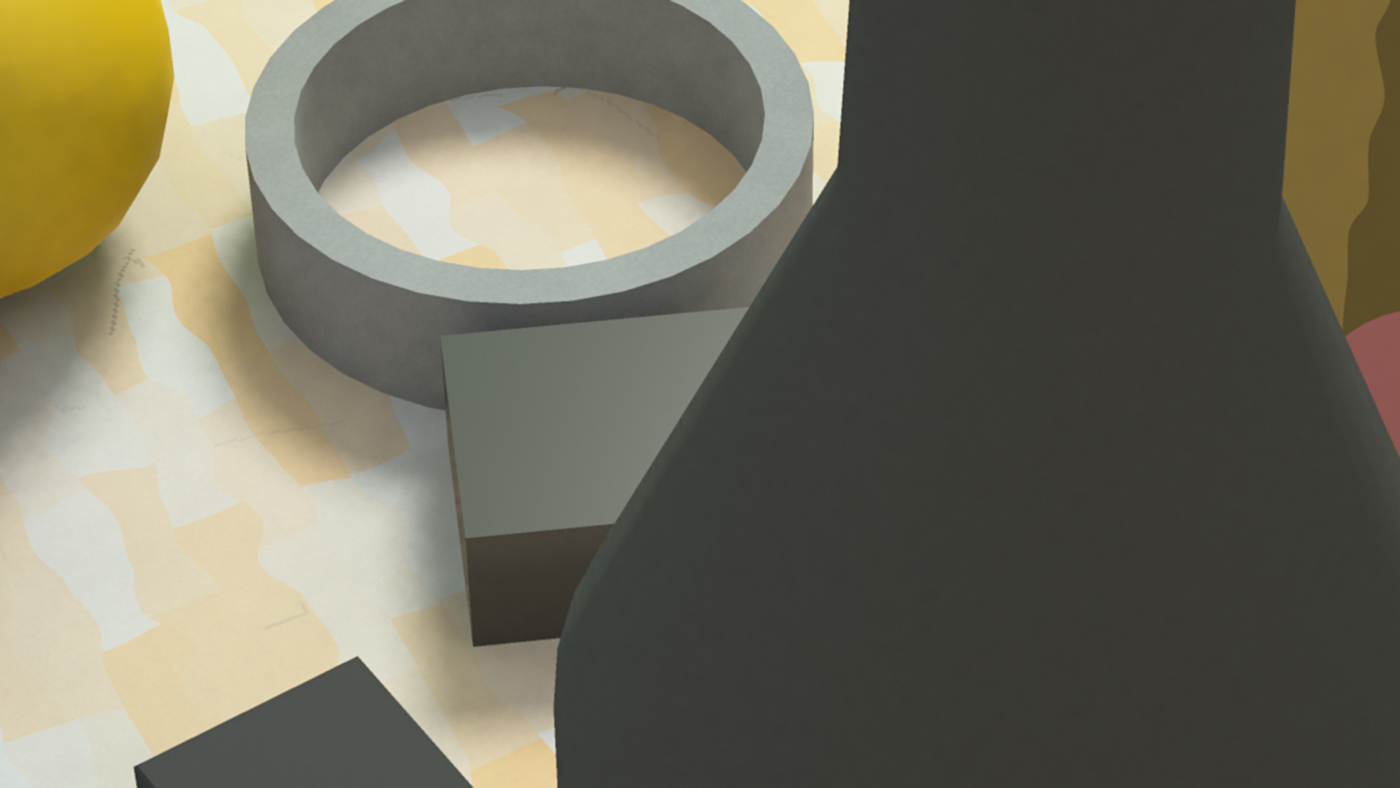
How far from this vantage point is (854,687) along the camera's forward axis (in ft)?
0.923

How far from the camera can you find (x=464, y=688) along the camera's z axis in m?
0.568

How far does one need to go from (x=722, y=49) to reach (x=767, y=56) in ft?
0.034

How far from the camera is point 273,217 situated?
61.2cm

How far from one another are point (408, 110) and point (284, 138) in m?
0.046

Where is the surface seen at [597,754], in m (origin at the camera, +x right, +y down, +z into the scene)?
(-0.008, 0.028, 0.303)

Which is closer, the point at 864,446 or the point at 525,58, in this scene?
the point at 864,446

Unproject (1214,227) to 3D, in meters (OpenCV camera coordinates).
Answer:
(0.035, -0.011, 0.266)

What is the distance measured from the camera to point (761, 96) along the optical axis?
63.2cm

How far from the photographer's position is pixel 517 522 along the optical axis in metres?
0.561

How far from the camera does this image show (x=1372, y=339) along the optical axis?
1.500 ft

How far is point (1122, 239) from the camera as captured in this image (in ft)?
0.862

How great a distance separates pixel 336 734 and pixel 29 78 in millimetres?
134

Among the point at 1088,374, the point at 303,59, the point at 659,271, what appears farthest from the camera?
the point at 303,59

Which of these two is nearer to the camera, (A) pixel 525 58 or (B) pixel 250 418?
(B) pixel 250 418

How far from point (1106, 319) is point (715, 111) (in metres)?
0.393

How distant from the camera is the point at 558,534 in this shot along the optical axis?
56.1 cm

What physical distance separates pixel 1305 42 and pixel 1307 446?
1007 mm

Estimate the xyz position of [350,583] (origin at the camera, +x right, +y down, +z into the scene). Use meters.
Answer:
(-0.052, 0.028, 0.584)

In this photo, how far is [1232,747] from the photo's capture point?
0.281 meters

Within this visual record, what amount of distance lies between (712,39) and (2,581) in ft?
0.496

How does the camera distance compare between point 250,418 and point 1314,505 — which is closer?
point 1314,505

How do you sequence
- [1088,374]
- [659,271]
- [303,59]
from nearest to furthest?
[1088,374] < [659,271] < [303,59]
